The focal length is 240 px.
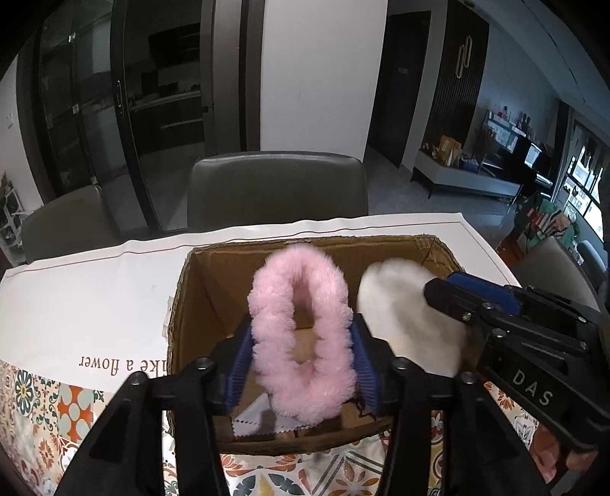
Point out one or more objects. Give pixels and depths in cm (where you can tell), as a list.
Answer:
- patterned cloth [50, 412]
- pink fluffy ring [301, 343]
- white scrap [252, 420]: 19.9 cm
- open cardboard box [214, 298]: 21.4 cm
- white sheet [95, 290]

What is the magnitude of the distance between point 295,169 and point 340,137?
2.795ft

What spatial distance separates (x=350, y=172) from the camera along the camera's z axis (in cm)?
44.0

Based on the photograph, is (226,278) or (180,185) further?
(180,185)

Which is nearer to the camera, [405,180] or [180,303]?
[180,303]

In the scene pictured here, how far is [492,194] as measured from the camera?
2.136 meters

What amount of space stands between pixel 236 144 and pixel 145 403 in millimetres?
1310

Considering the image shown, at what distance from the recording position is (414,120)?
199.3 centimetres

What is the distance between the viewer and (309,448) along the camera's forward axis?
0.089 meters

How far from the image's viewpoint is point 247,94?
0.856 m

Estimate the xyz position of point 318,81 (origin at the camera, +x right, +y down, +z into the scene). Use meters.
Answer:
(0.078, -0.833, 0.864)

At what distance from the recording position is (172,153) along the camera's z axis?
7.948 ft

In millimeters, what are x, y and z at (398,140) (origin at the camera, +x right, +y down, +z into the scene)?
(1155, -1432, 2381)

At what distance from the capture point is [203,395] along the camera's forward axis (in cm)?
6.2

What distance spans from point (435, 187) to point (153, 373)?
2449 mm

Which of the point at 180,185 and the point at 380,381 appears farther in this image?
the point at 180,185

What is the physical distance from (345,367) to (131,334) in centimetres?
30.8

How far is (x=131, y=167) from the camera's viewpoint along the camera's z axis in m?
1.002
